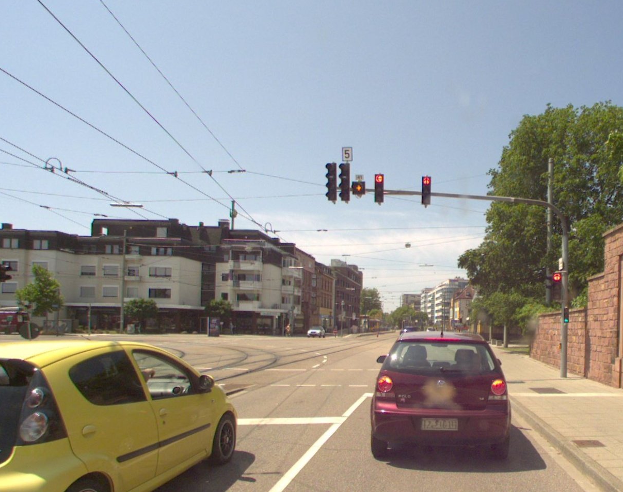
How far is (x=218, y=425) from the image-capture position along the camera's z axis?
5499 mm

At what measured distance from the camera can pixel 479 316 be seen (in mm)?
49524

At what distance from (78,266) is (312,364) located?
62343 mm

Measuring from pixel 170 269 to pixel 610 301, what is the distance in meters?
65.6

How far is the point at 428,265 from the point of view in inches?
2260

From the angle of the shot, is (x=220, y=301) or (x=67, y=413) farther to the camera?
(x=220, y=301)

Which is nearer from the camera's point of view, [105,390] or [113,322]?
[105,390]

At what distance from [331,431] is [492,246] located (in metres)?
20.1

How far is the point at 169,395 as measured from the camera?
199 inches

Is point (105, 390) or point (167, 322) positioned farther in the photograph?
point (167, 322)

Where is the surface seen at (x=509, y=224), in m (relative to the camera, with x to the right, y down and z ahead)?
(9.42, -1.14, 22.93)

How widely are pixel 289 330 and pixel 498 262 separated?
47437 millimetres

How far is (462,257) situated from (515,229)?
4767 mm

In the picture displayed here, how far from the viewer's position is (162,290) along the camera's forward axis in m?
76.9

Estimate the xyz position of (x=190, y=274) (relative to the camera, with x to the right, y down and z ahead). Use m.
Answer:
(-15.73, 4.17, 74.60)

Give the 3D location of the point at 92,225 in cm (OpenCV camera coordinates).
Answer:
(-2866, -208, 7862)

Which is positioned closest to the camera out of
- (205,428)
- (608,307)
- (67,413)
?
(67,413)

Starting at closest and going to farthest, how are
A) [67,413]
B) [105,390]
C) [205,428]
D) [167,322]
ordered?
[67,413]
[105,390]
[205,428]
[167,322]

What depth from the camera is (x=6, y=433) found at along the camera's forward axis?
340 centimetres

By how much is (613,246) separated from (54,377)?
12.0 metres

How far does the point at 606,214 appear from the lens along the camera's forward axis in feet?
70.4

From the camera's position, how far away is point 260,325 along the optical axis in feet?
245

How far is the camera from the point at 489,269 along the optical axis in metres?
25.2
